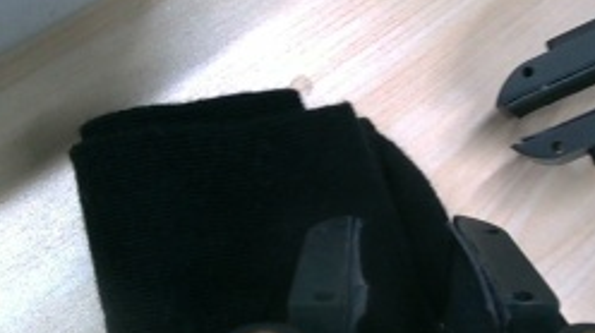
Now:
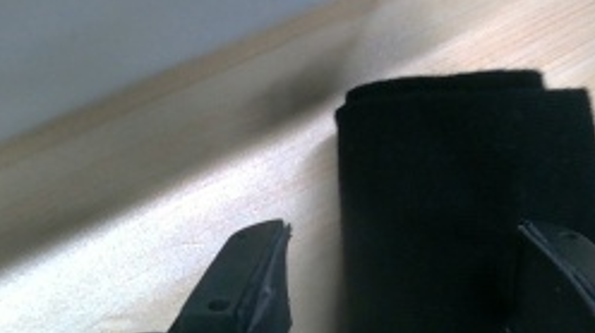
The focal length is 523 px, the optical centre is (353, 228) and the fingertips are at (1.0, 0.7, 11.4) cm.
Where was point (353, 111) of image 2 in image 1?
[83, 154]
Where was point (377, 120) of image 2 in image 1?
[110, 164]
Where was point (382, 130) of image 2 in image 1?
[118, 175]
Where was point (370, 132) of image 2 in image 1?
[105, 179]
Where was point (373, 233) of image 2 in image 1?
[121, 301]
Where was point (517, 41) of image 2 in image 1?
[332, 23]
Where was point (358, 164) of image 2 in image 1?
[97, 218]
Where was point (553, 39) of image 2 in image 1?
[377, 13]
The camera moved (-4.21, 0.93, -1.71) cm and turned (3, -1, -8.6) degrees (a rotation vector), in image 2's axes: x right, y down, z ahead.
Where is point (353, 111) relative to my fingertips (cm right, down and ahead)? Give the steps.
In image 1: (83, 154)
Lens distortion: small
With the camera's turn undone = (83, 154) rotated by (-3, 1, 8.6) degrees = (108, 144)
Disparity in x = 108 − 353 = -245 px
Pixels from centre = 108 − 353 = -245 px
Depth = (focal length × move right − pixels from centre × move ahead) / disparity = (523 × (-4.21) − (-245) × (-1.71)) / (-245) = (-2201.83 − 418.95) / (-245) = -2620.78 / (-245) = 10.7 cm
Right of the camera = (x − centre x) × depth / focal length = (353 − 353) × 10.7 / 523 = 0.0 cm
Down from the camera = (y − centre y) × depth / focal length = (111 − 228) × 10.7 / 523 = -2.4 cm
From the fingertips = (right, down, depth) − fingertips = (0.0, -2.4, 10.7) − (1.0, 0.7, 11.4) = (-1.0, -3.1, -0.7) cm
Between the fingers? no
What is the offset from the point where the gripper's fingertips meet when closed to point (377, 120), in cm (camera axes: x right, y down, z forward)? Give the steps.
In image 1: (110, 164)
Lens distortion: small
With the camera's turn undone = (110, 164) rotated by (-3, 1, 8.6) degrees = (133, 158)
Disparity in x = 133 − 377 = -244 px
Pixels from centre = 133 − 353 = -220 px
Depth = (focal length × move right − pixels from centre × move ahead) / disparity = (523 × (-4.21) − (-220) × (-1.71)) / (-244) = (-2201.83 − 376.2) / (-244) = -2578.03 / (-244) = 10.6 cm
Right of the camera = (x − centre x) × depth / focal length = (377 − 353) × 10.6 / 523 = 0.5 cm
Down from the camera = (y − centre y) × depth / focal length = (120 − 228) × 10.6 / 523 = -2.2 cm
From the fingertips = (right, down, depth) − fingertips = (0.5, -2.2, 10.6) − (1.0, 0.7, 11.4) = (-0.5, -2.9, -0.8) cm
Between the fingers? no
